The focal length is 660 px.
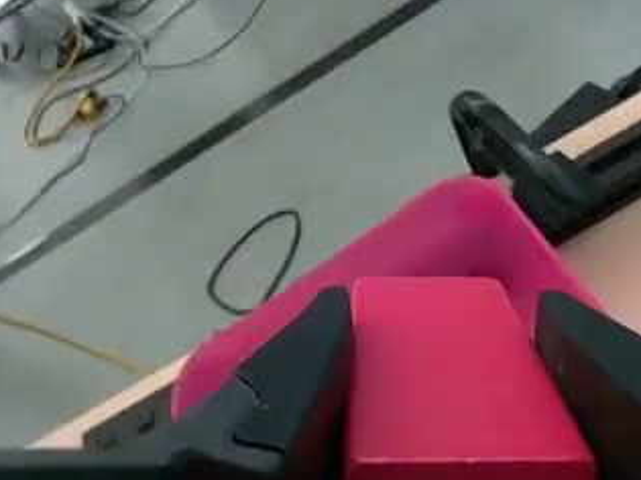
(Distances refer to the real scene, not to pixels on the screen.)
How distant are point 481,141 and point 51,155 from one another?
81.69 inches

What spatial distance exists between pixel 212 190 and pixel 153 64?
0.673 m

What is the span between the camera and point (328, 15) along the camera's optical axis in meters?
1.873

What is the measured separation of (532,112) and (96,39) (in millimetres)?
1633

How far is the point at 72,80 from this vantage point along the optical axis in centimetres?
232.5

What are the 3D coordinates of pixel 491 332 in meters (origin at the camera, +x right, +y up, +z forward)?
(0.027, -0.015, 0.102)

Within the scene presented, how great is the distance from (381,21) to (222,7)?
641mm

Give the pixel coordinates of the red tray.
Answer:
[340, 277]

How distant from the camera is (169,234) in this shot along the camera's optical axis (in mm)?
1700

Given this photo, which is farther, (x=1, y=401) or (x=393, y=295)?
(x=1, y=401)

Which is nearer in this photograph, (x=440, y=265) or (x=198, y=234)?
(x=440, y=265)

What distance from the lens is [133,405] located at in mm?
290

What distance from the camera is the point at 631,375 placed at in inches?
2.85

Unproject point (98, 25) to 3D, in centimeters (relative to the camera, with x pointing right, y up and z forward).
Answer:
(-76.6, 75.0, 234.6)

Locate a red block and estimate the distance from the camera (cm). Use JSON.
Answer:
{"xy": [456, 397], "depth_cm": 8.2}

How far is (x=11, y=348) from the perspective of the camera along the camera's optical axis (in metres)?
1.747

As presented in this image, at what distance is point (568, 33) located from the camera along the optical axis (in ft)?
4.723

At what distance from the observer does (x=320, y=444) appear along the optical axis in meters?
0.075
